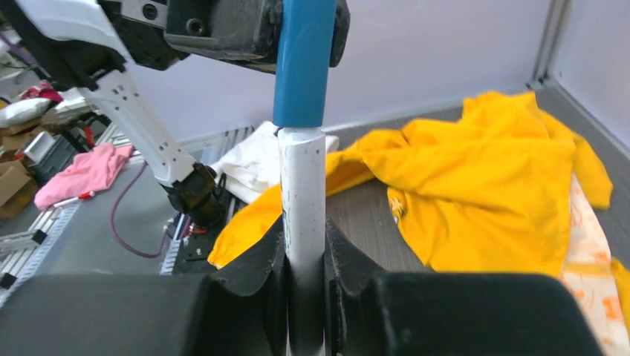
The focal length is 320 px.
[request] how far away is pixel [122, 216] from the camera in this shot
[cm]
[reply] 76.5 cm
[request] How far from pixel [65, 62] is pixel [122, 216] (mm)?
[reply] 467 mm
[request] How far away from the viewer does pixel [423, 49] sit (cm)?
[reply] 72.7 cm
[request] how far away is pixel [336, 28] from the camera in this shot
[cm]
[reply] 7.7 cm
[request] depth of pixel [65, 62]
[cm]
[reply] 38.7 cm
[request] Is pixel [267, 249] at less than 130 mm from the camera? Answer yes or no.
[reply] Yes
